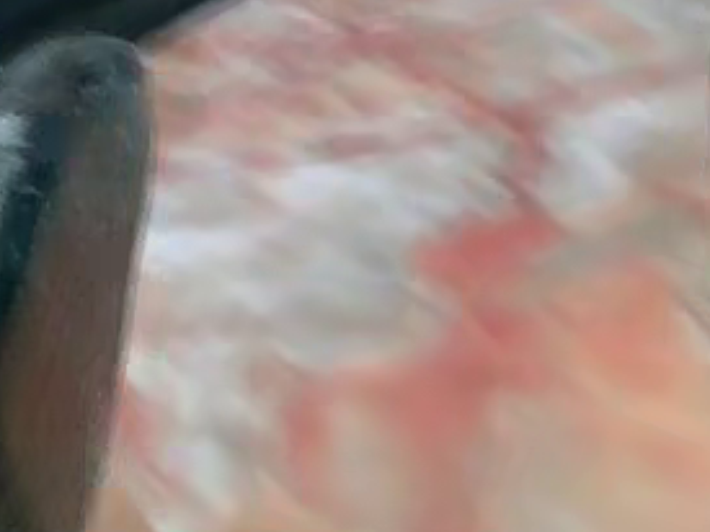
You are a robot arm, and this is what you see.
Which is further into the scene, pixel (468, 184) or pixel (385, 355)?
[A] pixel (468, 184)
[B] pixel (385, 355)
=> A
how far pixel (380, 349) from pixel (468, 184)
[A] 8 inches
[B] 5 inches
=> B
Looking at this photo, what's the depth of pixel (662, 530)?
[A] 17 inches
[B] 11 inches
[C] 27 inches
=> B
What is the distance between pixel (571, 370) and pixel (81, 94), measured point to point?
[A] 11 inches
[B] 18 inches
=> A
What's the camera depth reading for pixel (81, 94)?
[A] 14 inches
[B] 3 inches
[C] 29 inches
[D] 7 inches
=> B
I'd like the distance from the camera to pixel (380, 349).
[A] 15 inches
[B] 60 inches
[C] 29 inches
=> A
Pixel (571, 370) is how far from the camera?
[A] 29 inches
[B] 6 inches
[C] 63 inches
[D] 13 inches
=> D
Compute the depth of pixel (538, 109) in camera coordinates.
[A] 21 inches
[B] 43 inches
=> A
